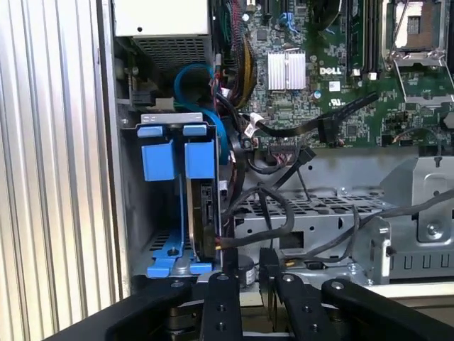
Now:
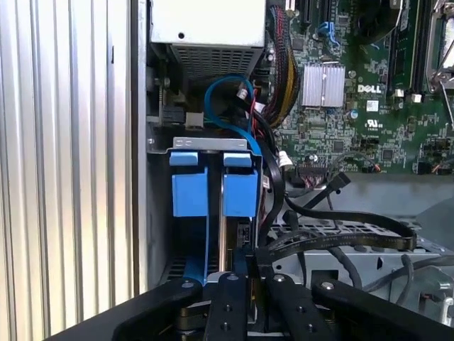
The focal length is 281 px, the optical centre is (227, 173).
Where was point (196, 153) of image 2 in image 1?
[160, 127]
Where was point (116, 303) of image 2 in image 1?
[114, 281]
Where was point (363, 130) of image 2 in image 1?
[328, 109]
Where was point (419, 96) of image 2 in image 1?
[375, 74]
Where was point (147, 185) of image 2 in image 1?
[120, 154]
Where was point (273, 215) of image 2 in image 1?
[240, 183]
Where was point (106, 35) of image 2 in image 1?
[91, 39]
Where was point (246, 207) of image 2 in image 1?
[205, 170]
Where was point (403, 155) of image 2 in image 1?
[367, 130]
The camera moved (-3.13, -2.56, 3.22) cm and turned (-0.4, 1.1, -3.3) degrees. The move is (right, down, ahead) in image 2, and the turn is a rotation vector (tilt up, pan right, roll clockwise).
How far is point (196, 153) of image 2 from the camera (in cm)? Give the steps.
In image 1: (160, 127)
Lens distortion: small
With the camera's turn undone = (160, 127) rotated by (0.4, -1.1, 3.3) degrees = (157, 121)
Shift in x = 157 - 196 = -39 px
Pixels from centre = 157 - 227 = -70 px
Depth = (focal length × move right - pixels from centre × move ahead) / shift = (281 × (-3.13) - (-70) × 3.22) / (-39) = (-879.53 - (-225.4)) / (-39) = -654.13 / (-39) = 16.8 cm
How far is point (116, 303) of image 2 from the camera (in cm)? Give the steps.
In image 1: (114, 281)
Lens distortion: small
With the camera's turn undone = (114, 281) rotated by (0.4, -1.1, 3.3) degrees = (102, 273)
Shift in y = 273 - 303 = -30 px
Pixels from centre = 273 - 173 = 100 px
Depth = (focal length × move down - pixels from centre × move ahead) / shift = (281 × (-2.56) - 100 × 3.22) / (-30) = (-719.36 - 322) / (-30) = -1041.36 / (-30) = 34.7 cm
